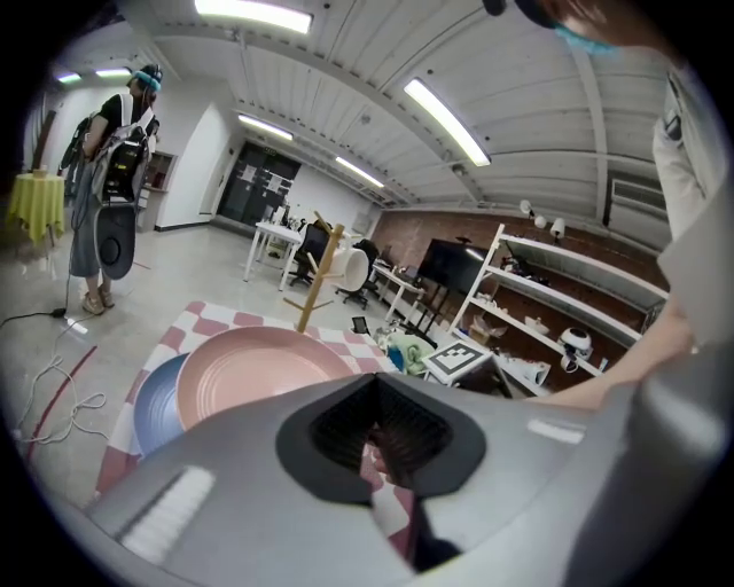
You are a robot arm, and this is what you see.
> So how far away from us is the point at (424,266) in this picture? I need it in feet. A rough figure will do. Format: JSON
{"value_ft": 10}
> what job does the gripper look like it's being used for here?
It looks like a tabletop handling task with dishes and a mug rack, though the exact step isn't clear.
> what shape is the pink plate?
The pink plate is round.
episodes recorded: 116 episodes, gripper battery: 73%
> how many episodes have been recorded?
116 episodes have been recorded.
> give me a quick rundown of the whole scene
A wrist or hand-held gripper camera looks out over a table with a checked cloth, pink and blue plates and a wooden rack holding a white mug. Behind it is a large workshop-like room with desks, chairs, a black screen and white shelving. Someone wearing a backpack stands on the left, and another person is close to the camera on the right.
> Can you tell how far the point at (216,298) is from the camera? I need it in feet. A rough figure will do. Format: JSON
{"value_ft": 5}
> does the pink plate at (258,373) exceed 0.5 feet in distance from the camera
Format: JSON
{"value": true}
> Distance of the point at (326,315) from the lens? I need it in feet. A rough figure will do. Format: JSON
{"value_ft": 7}
